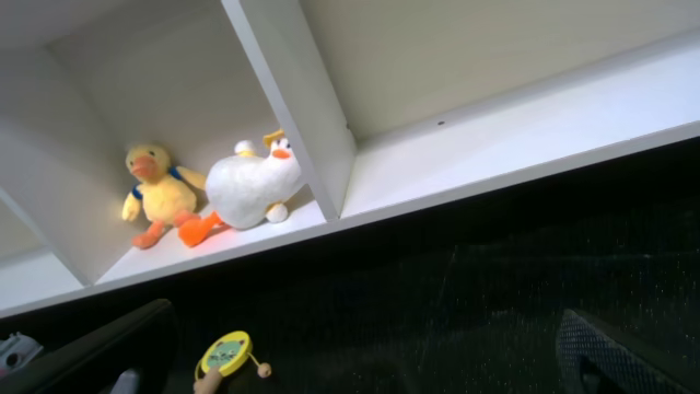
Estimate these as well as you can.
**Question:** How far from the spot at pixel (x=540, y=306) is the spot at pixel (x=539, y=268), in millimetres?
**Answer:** 41 millimetres.

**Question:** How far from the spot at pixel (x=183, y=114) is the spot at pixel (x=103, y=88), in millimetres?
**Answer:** 102 millimetres.

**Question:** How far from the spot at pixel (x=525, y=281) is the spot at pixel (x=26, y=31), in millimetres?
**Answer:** 552 millimetres.

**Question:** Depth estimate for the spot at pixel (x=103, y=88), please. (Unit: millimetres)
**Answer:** 442 millimetres.

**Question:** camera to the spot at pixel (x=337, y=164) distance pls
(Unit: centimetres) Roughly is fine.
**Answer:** 37 centimetres.

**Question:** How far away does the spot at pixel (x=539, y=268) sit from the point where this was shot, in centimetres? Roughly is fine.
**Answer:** 30 centimetres.

